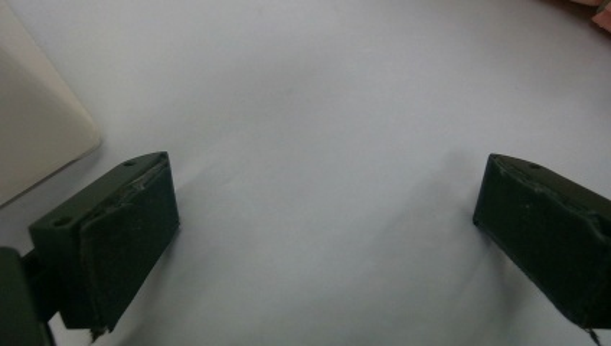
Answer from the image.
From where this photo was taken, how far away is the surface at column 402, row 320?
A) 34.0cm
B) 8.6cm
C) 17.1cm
B) 8.6cm
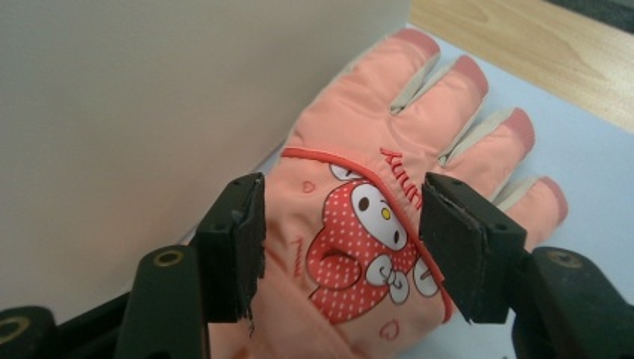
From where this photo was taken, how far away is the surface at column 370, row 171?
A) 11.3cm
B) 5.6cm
A) 11.3cm
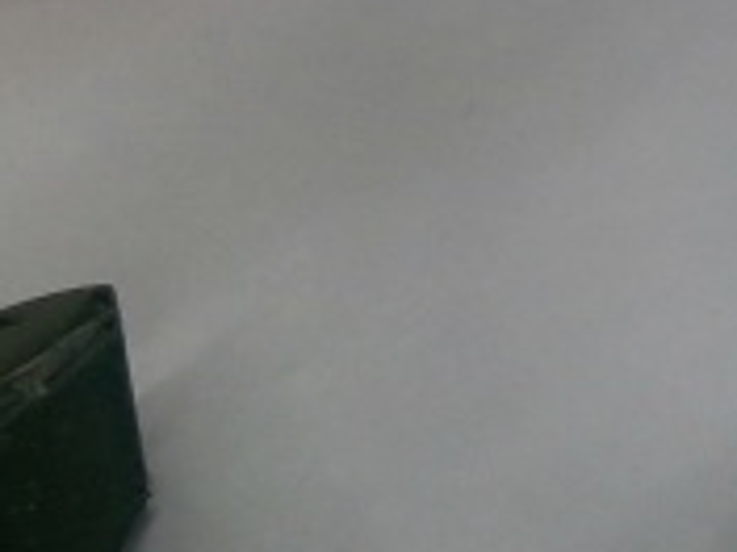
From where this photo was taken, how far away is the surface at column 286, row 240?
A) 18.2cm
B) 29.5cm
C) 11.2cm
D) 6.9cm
C) 11.2cm
